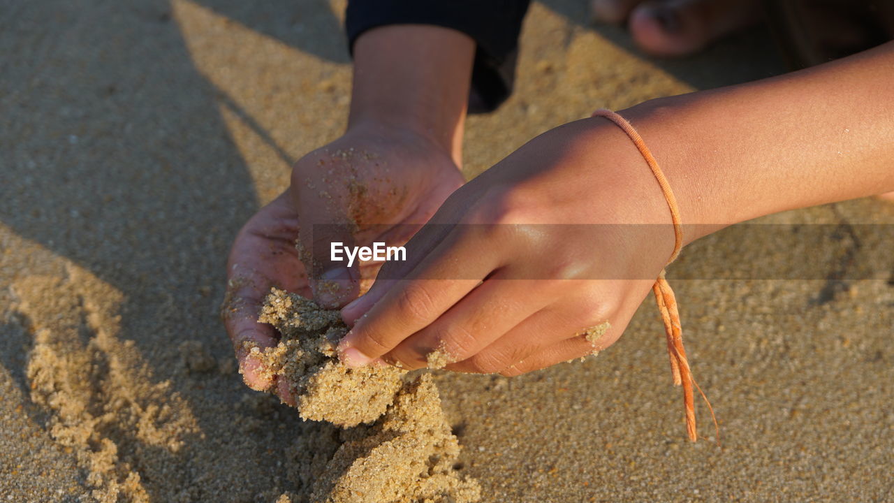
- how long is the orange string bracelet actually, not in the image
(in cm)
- around 13.5 centimetres
